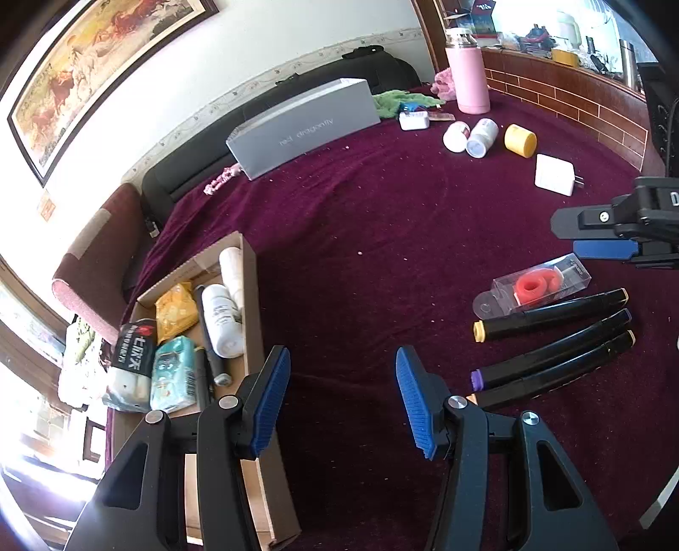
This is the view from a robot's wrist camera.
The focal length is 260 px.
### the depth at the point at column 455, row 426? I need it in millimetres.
about 67 mm

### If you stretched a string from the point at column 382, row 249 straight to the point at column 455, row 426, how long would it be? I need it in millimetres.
about 187 mm

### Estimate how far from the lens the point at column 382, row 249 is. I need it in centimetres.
about 23.7 cm

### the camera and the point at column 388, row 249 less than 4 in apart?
no

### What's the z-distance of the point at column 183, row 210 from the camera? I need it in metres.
about 0.535 m

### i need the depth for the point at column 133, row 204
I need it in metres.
about 1.229 m

